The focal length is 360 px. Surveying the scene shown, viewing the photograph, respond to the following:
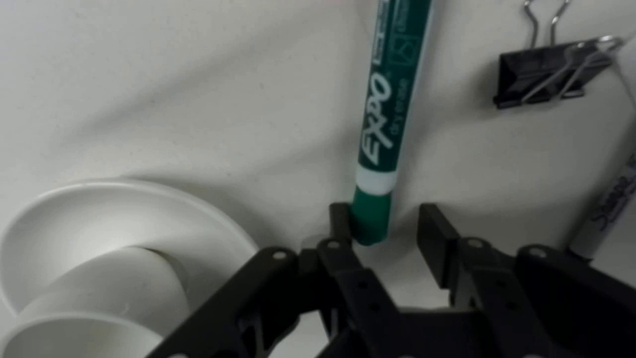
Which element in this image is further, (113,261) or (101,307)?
(113,261)

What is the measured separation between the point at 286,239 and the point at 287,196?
2.5 centimetres

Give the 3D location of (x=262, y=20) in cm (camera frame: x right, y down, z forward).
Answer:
(-2.0, -5.5, 12.6)

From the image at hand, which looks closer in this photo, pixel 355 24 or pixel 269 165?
pixel 355 24

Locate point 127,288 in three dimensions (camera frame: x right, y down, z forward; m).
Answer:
(-0.071, 0.040, 0.135)

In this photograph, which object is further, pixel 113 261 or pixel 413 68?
pixel 113 261

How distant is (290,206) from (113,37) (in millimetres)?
94

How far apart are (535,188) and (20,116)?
0.218 m

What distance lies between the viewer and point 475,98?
0.470 ft

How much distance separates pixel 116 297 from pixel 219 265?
4.8 cm

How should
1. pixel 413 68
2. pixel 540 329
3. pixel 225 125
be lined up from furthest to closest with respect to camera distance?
pixel 225 125
pixel 413 68
pixel 540 329

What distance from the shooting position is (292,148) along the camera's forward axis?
0.151 meters

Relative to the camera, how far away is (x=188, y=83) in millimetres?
136

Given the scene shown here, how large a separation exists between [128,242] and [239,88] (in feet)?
0.283

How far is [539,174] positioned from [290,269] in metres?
0.122

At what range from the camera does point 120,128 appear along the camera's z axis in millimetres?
144

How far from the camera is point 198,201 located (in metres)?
0.144

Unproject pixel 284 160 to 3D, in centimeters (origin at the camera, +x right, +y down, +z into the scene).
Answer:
(-1.5, -0.8, 15.4)

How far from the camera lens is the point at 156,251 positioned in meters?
0.166

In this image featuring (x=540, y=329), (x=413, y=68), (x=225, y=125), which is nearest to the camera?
(x=540, y=329)

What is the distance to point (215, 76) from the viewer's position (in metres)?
0.135

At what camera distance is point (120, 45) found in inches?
5.08

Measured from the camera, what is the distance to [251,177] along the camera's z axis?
0.158 m
